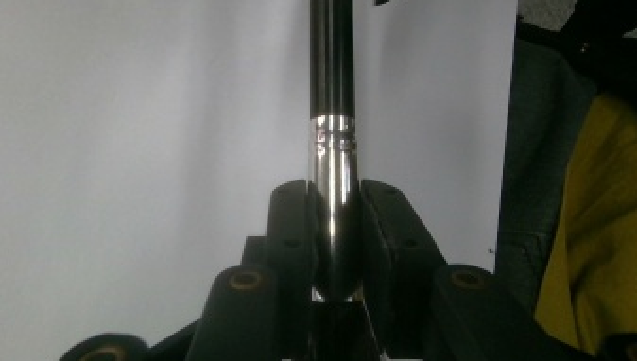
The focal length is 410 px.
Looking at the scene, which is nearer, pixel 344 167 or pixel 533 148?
pixel 344 167

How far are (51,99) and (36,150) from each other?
0.075ft

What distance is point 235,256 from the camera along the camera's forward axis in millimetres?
161

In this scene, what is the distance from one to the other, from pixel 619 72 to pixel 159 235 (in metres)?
0.319

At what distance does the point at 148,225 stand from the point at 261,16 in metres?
0.107

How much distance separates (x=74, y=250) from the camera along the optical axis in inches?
5.98

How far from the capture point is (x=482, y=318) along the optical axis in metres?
0.061

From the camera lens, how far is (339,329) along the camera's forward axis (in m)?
0.086

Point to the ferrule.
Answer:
(331,140)

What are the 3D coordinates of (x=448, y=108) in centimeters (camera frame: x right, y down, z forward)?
(5.9, -3.3, 19.2)

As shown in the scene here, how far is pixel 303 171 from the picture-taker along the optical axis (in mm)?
174

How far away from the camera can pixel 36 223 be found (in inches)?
5.99

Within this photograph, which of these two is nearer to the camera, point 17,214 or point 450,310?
point 450,310

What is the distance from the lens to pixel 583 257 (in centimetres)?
25.3

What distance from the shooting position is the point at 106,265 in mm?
152

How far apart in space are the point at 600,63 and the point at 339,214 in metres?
0.305

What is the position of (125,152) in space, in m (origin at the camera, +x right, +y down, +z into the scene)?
(-0.080, -0.012, 0.165)

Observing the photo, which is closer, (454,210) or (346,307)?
(346,307)
